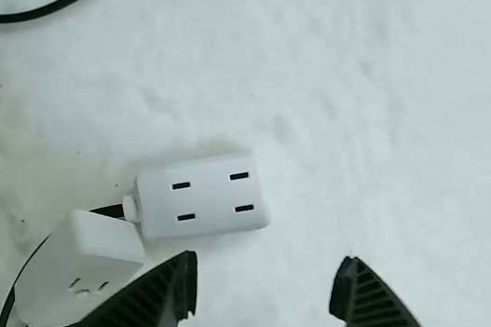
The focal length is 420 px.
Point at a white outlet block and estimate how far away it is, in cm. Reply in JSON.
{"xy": [87, 261], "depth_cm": 14.2}
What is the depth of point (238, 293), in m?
0.180
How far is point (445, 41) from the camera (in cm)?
16.5
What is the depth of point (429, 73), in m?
0.167
